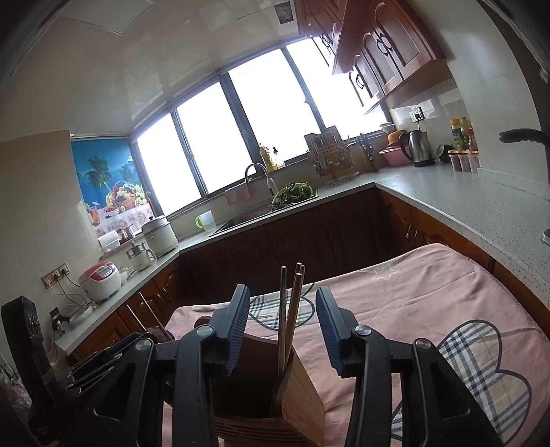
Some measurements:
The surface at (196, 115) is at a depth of 6.1 feet.
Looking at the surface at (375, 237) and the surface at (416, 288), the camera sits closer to the surface at (416, 288).
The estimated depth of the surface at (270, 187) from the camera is 5.4 feet.
